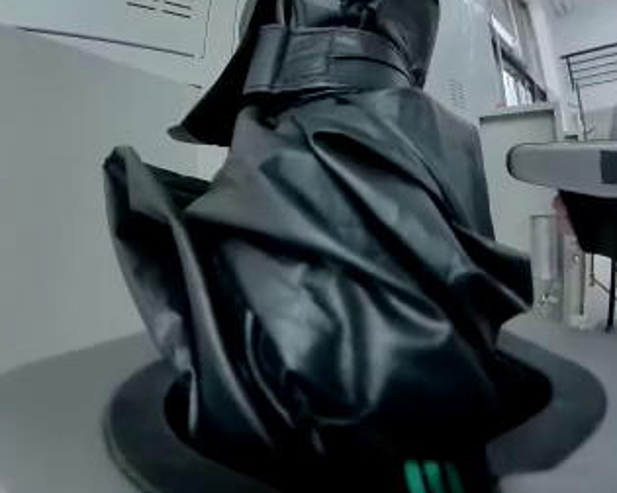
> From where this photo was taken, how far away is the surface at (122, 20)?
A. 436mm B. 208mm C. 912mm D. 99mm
B.
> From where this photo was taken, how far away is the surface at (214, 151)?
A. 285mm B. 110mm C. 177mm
A.
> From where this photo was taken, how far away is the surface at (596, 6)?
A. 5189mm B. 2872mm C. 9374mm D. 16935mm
B.
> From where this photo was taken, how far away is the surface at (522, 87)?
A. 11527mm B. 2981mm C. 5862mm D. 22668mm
B.
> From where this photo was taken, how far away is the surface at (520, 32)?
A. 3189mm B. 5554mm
A.
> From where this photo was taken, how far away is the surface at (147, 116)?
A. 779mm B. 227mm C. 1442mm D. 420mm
B.
